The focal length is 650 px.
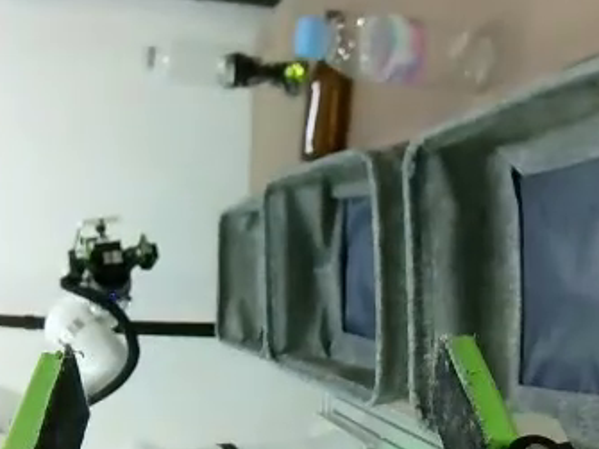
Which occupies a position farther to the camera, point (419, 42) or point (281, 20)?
point (281, 20)

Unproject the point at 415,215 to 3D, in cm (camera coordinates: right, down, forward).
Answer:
(8.8, -0.6, 48.7)

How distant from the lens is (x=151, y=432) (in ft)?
5.61

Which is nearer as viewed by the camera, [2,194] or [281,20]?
[281,20]

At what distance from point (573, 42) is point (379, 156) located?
185mm

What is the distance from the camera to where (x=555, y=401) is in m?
0.43

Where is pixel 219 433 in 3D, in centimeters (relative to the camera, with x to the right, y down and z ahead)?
(-21.8, 59.2, 176.4)

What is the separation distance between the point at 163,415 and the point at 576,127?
59.88 inches

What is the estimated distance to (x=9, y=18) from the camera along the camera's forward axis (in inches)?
60.43

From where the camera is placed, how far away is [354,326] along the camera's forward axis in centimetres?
76.2

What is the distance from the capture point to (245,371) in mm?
1704

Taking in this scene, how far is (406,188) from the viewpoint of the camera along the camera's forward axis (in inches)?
19.14

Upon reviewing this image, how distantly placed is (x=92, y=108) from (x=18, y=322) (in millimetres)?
581

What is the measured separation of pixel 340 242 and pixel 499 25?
360 millimetres

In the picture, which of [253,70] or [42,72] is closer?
[253,70]

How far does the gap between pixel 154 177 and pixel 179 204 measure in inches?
3.72

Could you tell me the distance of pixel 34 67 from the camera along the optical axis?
154.7cm

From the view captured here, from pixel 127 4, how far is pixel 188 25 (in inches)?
7.00

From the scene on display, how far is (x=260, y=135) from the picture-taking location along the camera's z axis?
3.959 ft

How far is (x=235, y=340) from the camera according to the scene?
106.1cm

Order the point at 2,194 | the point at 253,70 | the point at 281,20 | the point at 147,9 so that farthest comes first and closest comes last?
the point at 147,9, the point at 2,194, the point at 281,20, the point at 253,70

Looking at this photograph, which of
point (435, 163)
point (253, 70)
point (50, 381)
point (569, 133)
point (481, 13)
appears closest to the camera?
point (50, 381)

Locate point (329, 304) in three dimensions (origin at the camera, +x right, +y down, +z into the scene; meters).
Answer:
(0.038, 0.100, 0.805)
